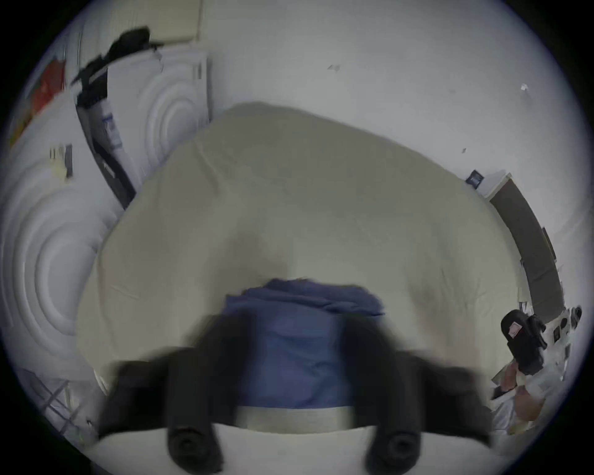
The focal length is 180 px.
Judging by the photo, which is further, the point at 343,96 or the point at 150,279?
the point at 343,96

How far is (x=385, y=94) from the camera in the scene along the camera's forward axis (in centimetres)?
62.6

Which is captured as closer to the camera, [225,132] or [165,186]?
[165,186]

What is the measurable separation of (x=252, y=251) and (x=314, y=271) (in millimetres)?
114

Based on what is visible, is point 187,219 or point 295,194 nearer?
point 187,219

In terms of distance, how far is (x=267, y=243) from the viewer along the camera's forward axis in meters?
0.310

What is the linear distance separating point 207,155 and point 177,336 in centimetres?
44.9

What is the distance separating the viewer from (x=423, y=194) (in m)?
0.525

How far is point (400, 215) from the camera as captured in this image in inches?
16.75

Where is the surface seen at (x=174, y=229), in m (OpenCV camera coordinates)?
(-0.239, -0.018, 0.287)

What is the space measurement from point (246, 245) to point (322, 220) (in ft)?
0.535

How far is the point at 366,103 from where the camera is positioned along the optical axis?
2.282 feet

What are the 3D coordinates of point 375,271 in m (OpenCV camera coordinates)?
(0.153, 0.065, 0.321)

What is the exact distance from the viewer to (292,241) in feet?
1.059

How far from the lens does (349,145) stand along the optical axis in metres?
0.599

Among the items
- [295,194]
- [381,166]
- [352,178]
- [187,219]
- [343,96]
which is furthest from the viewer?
[343,96]

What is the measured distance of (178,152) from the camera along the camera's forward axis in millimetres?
414

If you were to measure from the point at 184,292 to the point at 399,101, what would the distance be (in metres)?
1.158

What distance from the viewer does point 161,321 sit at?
19.8 centimetres

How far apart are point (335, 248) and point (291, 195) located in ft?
0.507

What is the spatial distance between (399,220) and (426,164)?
2.216 feet

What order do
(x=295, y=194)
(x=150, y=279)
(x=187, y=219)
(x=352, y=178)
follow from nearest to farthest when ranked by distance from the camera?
(x=150, y=279) → (x=187, y=219) → (x=295, y=194) → (x=352, y=178)

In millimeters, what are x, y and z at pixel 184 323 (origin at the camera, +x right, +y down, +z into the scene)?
(-170, 128, 208)
